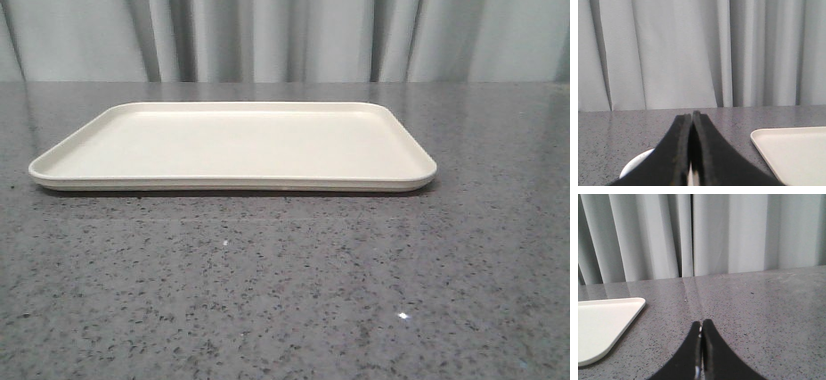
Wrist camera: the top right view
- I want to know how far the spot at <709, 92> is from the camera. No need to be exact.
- 65 cm.
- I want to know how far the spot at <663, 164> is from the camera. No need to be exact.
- 7 cm.
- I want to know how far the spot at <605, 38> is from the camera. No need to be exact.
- 57 cm.
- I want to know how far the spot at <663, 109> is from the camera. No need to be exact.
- 64 cm.
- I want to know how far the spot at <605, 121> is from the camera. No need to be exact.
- 56 cm.
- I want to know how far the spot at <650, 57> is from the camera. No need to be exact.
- 63 cm.
